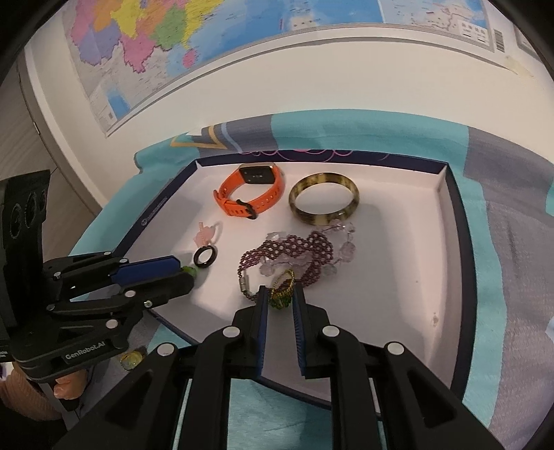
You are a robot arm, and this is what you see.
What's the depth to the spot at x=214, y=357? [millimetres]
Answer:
Maybe 63 millimetres.
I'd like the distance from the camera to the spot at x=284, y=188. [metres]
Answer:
Approximately 0.204 metres.
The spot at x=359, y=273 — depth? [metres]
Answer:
Around 0.131 metres.
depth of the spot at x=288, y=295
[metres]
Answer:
Close to 0.128 metres.
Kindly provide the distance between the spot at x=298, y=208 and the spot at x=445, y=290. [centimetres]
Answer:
The distance is about 13.5 centimetres.
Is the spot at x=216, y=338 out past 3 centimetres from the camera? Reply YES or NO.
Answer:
YES.
